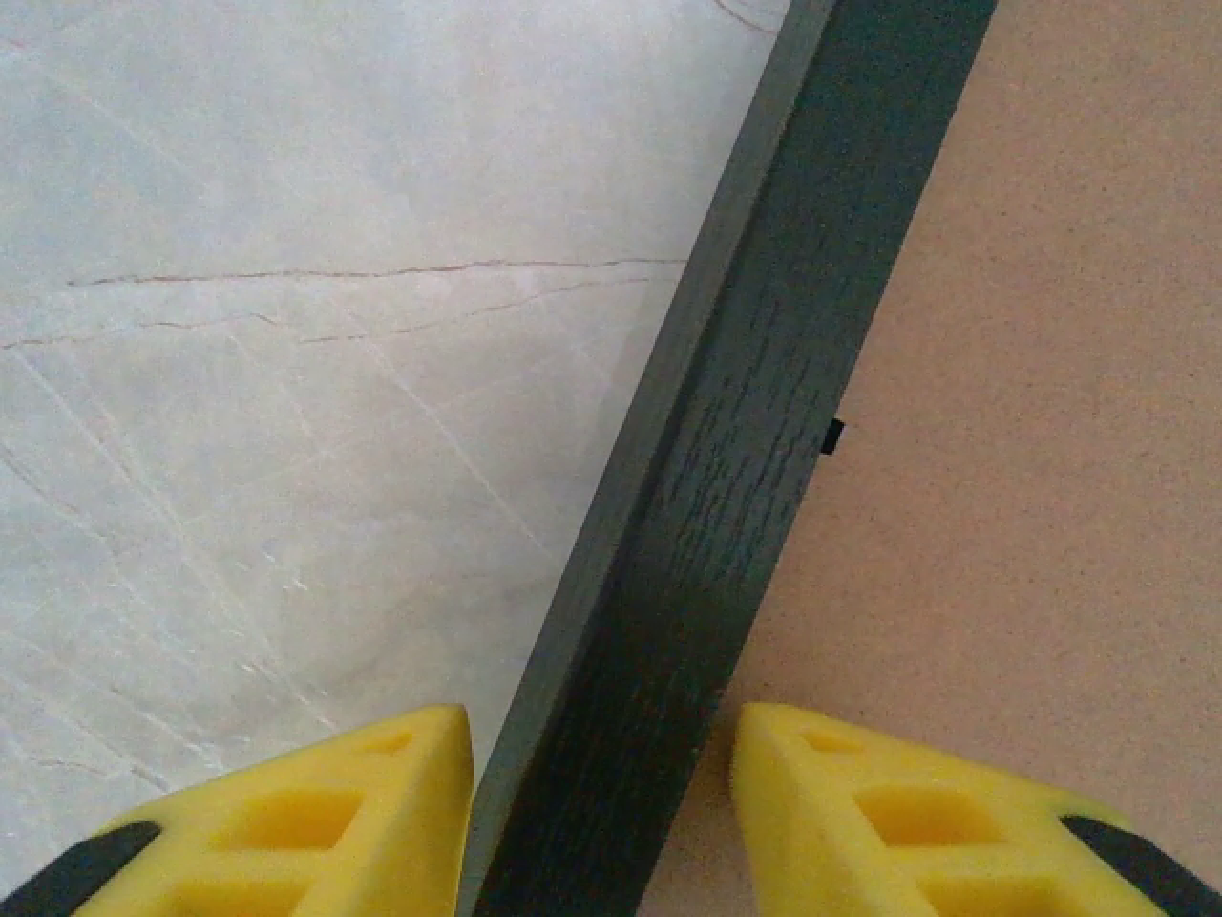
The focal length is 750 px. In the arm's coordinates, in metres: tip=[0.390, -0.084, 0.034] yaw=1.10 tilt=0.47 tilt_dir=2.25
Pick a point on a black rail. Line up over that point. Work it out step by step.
Black rail: pixel (766, 440)
Spot straight below the gripper: (606, 744)
Gap right in the image ≈ 0.015 m
Gap up in the image ≈ 0.038 m
Image right, in the arm's axes = (cos(yaw), sin(yaw)) = (cos(1.10), sin(1.10)) = (0.454, 0.891)
Image up, in the arm's axes = (-sin(yaw), cos(yaw)) = (-0.891, 0.454)
Move = gap right * image right + gap up * image up = 0.015 * (0.454, 0.891) + 0.038 * (-0.891, 0.454) = (-0.027, 0.031) m
Goal = tip + move = (0.390, -0.084) + (-0.027, 0.031) = (0.363, -0.053) m
Length of the move = sqrt((-0.027)^2 + 0.031^2) = 0.041 m
Lined up before the move (within 0.02 m)? 0.041 >= 0.02, so no
